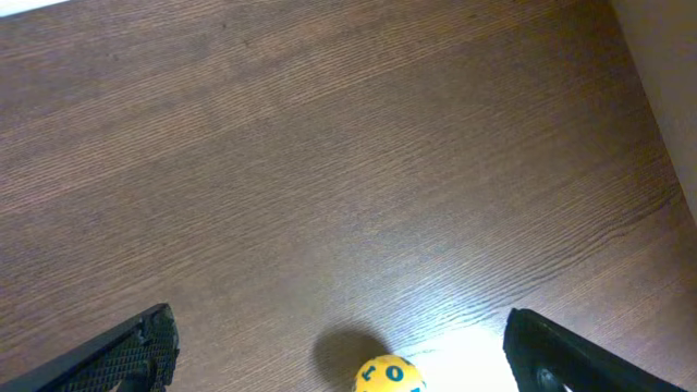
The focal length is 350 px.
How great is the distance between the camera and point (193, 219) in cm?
30.7

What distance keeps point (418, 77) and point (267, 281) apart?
9.91 inches

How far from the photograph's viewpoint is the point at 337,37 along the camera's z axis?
0.348 meters

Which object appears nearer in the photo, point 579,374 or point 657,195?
point 579,374

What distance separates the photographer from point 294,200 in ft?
1.076

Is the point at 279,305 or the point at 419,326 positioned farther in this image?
the point at 419,326

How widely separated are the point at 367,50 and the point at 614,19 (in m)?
0.329

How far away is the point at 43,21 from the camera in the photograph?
0.290m

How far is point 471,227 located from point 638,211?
0.230 m

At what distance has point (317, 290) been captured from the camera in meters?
0.328

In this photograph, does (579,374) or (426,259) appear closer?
(579,374)

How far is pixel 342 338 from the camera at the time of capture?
33.1cm

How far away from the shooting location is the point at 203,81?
1.036ft

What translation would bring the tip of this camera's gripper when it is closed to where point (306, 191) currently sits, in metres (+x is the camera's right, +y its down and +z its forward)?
(-0.036, -0.038, 0.236)

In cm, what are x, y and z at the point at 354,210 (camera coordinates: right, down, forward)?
(0.9, 1.5, 34.1)

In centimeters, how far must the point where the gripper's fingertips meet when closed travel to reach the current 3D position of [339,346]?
25.8

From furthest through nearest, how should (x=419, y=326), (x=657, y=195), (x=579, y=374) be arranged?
1. (x=657, y=195)
2. (x=419, y=326)
3. (x=579, y=374)

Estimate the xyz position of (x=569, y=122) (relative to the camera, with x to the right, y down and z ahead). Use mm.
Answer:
(260, -84, 407)

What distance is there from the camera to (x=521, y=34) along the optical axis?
399 millimetres

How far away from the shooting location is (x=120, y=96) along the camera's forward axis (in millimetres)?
300

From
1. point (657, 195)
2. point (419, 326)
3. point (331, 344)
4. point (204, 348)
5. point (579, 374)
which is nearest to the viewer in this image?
point (579, 374)

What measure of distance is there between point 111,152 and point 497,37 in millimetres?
403

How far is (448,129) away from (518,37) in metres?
0.144

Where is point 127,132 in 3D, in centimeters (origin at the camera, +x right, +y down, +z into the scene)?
(-18.5, -5.3, 29.9)

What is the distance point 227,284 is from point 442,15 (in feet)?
1.143

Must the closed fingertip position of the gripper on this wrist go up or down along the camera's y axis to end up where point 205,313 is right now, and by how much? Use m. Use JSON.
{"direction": "down", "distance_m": 0.068}

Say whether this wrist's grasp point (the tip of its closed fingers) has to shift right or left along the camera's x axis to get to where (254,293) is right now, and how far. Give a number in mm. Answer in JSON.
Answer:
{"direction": "left", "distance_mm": 81}
